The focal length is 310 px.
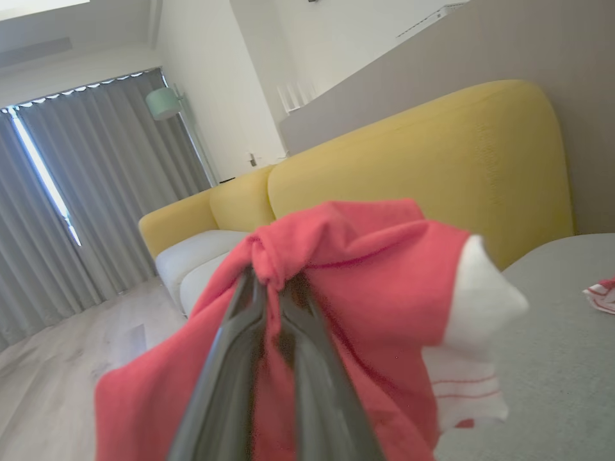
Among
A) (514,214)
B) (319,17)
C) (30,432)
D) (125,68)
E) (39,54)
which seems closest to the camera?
(514,214)

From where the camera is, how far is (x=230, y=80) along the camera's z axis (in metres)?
2.060

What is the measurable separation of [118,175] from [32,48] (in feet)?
4.118

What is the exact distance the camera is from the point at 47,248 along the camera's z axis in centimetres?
270.4

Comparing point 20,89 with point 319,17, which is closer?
point 319,17

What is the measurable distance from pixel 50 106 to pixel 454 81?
3440 millimetres

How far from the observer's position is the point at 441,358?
9.3 centimetres

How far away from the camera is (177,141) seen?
3326mm

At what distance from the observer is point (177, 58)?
270.6 cm

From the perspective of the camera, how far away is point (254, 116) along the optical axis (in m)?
2.006

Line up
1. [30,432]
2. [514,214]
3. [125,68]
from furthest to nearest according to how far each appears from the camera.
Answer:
[125,68], [30,432], [514,214]

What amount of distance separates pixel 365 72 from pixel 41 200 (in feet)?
10.203

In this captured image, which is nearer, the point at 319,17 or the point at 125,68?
the point at 319,17

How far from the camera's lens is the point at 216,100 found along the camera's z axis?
7.846 feet

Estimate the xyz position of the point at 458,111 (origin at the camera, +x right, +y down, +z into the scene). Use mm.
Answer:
(326, -260, 728)

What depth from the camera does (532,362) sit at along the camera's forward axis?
359 millimetres

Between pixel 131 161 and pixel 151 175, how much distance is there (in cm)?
23.3

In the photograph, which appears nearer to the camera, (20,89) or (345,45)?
(345,45)

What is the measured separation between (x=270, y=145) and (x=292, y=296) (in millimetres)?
2004

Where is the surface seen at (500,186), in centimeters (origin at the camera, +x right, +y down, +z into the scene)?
(40.3, -9.3, 70.6)

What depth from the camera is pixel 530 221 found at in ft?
2.425

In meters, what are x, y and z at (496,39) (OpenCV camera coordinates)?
(0.484, -0.493, 0.863)

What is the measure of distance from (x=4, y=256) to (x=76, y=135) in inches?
52.38
